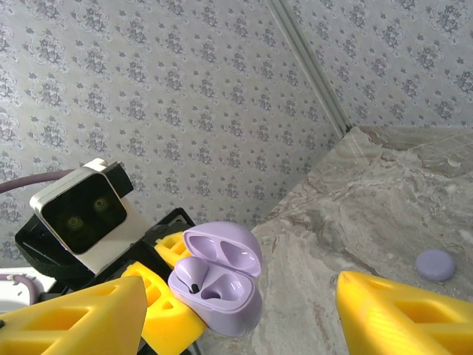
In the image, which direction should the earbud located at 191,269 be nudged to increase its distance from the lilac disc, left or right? left
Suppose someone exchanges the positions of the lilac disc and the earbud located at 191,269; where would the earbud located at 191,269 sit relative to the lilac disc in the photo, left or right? right
